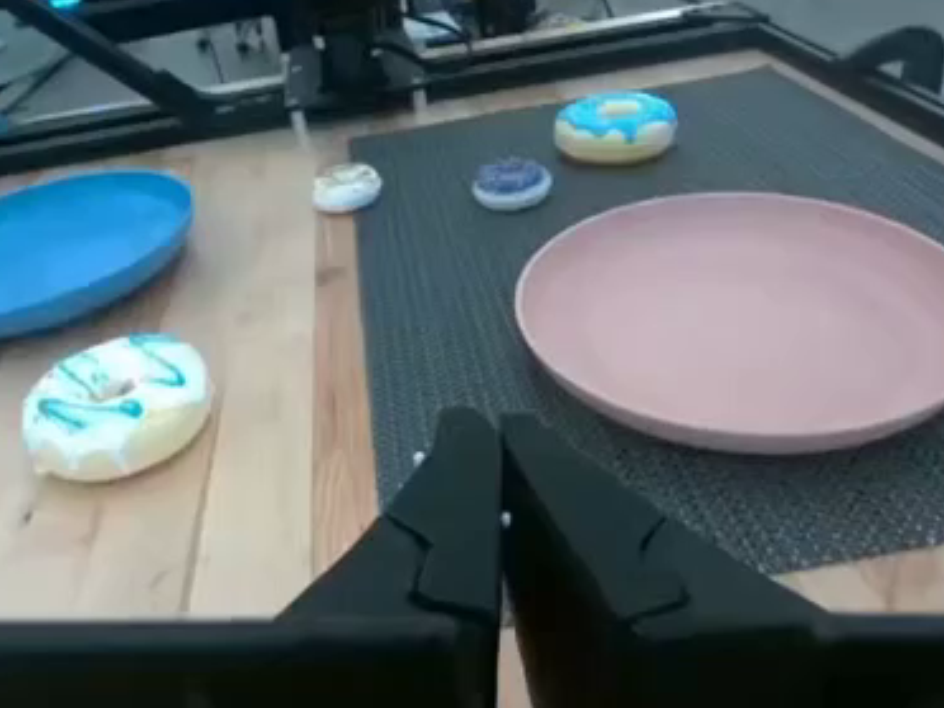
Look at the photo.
Q1. How far away does the pink plate sit from the point where this was shot? A rough figure will do.
A1. Approx. 38 cm

Q2. What does the donut at column 118, row 407 measure across? A rough figure will do.
A2. Approx. 8 cm

Q3. From the pink plate at column 754, row 321, how far is the donut at column 118, row 407? A rough figure will do.
A3. Approx. 29 cm

